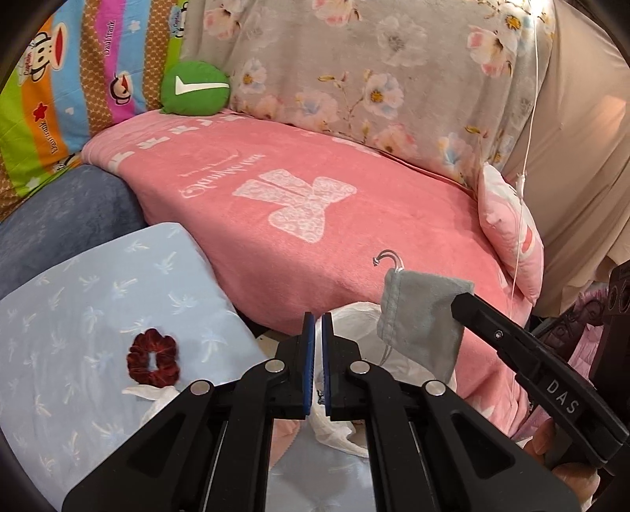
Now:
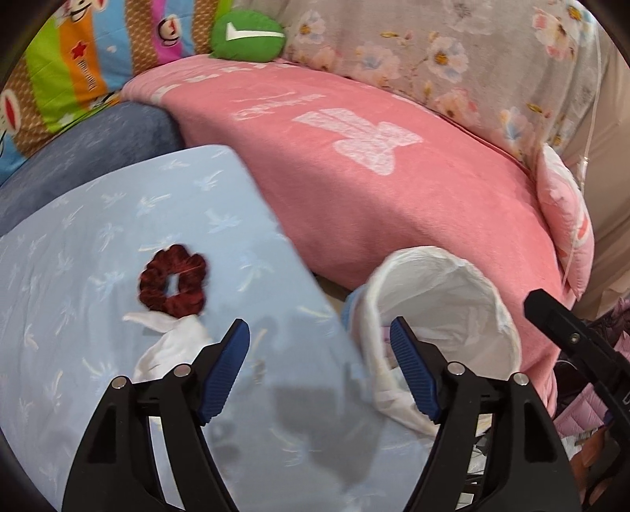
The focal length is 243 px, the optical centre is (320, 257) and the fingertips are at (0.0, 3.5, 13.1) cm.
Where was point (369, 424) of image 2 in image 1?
[313, 453]
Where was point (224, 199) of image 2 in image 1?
[181, 280]
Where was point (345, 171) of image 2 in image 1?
[279, 244]
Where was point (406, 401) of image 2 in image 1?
[340, 433]
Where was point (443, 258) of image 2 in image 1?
[371, 310]
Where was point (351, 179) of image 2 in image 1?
[284, 252]
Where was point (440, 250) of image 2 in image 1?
[368, 304]
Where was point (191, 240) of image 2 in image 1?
[160, 321]
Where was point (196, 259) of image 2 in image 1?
[167, 340]
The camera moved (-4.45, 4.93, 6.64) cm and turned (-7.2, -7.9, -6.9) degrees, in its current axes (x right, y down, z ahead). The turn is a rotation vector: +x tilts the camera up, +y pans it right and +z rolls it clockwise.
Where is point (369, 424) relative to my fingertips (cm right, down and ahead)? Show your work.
Same point in image 1: (313, 453)
Lens distortion: too large to triangulate
Depth ≈ 18.0 cm
Right of the camera ≈ 4.4 cm
Down from the camera ≈ 15.2 cm
From the fingertips = (right, down, depth) − fingertips = (4.4, 15.2, 18.0) − (0.0, 3.5, 13.1) = (4.4, 11.7, 4.9) cm
Between the fingers? no
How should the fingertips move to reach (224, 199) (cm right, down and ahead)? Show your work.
Same point in image 1: (181, 280)
Lens distortion: too large to triangulate
Depth ≈ 30.9 cm
Right of the camera ≈ -13.2 cm
Down from the camera ≈ -8.1 cm
From the fingertips = (right, down, depth) − fingertips = (-13.2, -8.1, 30.9) − (0.0, 3.5, 13.1) = (-13.2, -11.6, 17.8) cm
Between the fingers? no
